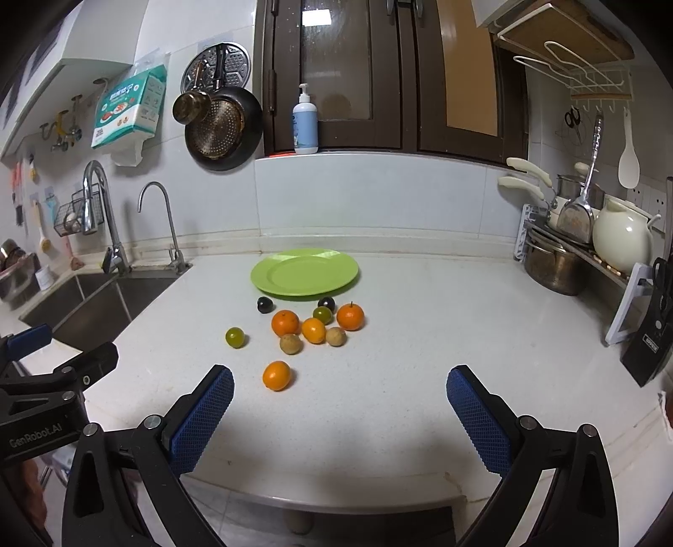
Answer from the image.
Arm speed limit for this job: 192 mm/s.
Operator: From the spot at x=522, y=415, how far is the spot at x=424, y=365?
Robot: 141 mm
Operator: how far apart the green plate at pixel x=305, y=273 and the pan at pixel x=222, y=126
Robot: 398 mm
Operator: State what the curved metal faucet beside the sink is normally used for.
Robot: It is normally used to supply running water for washing.
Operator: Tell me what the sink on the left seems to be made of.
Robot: The sink seems to be made of stainless steel.
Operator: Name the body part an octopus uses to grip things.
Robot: An octopus grips things with the suckers on its arms.
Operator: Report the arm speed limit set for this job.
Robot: 192 mm/s
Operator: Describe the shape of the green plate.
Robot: The green plate is round with a flat rim.
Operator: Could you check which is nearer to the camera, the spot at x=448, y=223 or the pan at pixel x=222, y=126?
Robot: the pan at pixel x=222, y=126
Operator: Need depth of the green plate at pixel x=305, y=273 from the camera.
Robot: 524 mm
